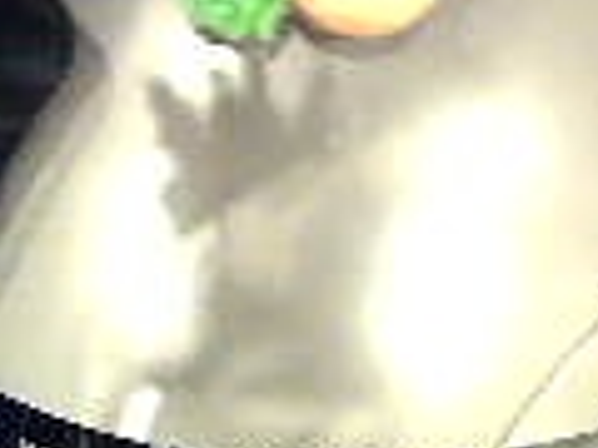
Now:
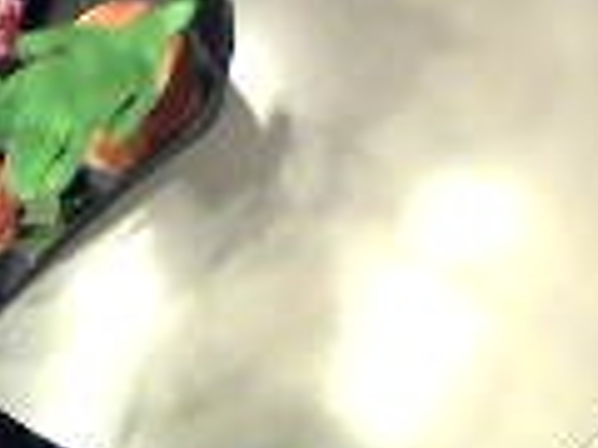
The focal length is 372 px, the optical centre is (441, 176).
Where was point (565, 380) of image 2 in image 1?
[518, 286]
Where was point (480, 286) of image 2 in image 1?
[376, 184]
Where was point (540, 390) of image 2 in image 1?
[486, 298]
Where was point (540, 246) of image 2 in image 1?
[447, 133]
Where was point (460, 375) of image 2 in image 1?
[376, 287]
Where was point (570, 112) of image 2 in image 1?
out of view
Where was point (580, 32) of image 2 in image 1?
out of view
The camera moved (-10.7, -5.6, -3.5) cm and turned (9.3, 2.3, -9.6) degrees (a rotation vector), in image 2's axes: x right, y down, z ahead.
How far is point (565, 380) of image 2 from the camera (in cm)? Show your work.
Same point in image 1: (518, 286)
Lens distortion: too large to triangulate
Depth by eye ≈ 39.8 cm
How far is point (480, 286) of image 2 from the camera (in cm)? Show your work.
Same point in image 1: (376, 184)
Lens distortion: small
Without the rotation = (376, 184) rotated by (-9.3, -2.3, 9.6) degrees = (354, 233)
Disparity in x = 354 - 480 = -126 px
Pixels from centre = 354 - 441 = -87 px
Depth = (focal length × move right - pixels from centre × move ahead) / disparity = (372 × (-10.7) - (-87) × (-3.5)) / (-126) = (-3980.4 - 304.5) / (-126) = -4284.9 / (-126) = 34.0 cm
